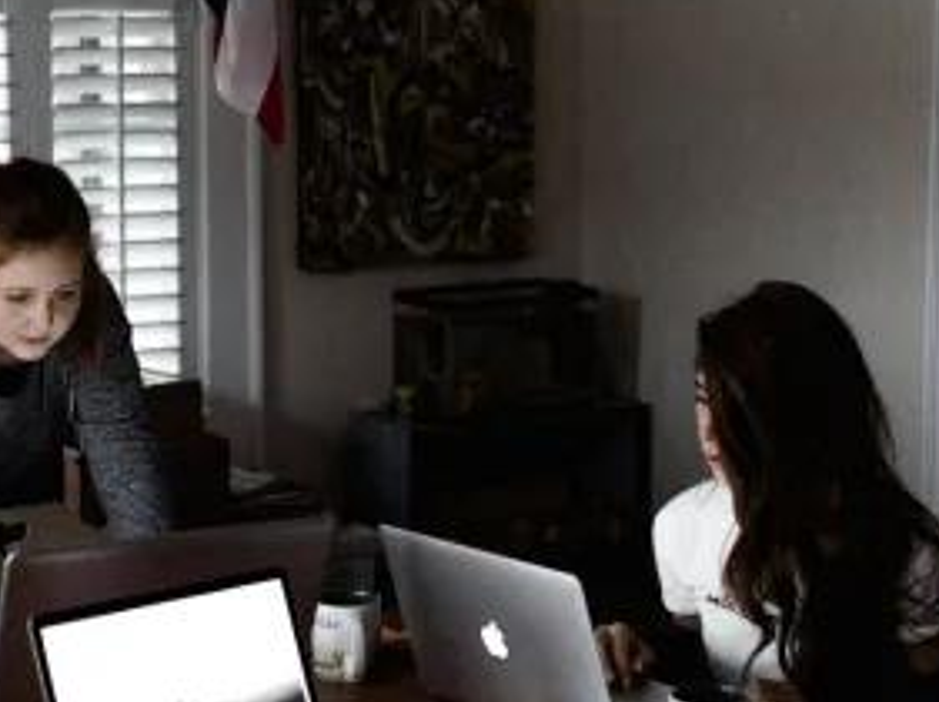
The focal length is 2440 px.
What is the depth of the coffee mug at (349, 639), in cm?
326.4
